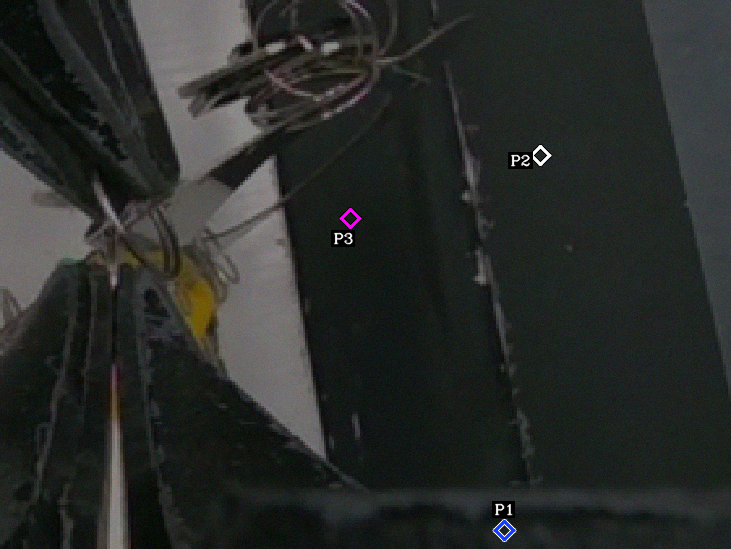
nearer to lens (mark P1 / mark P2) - Mark P1.
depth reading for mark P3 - 37.0cm.
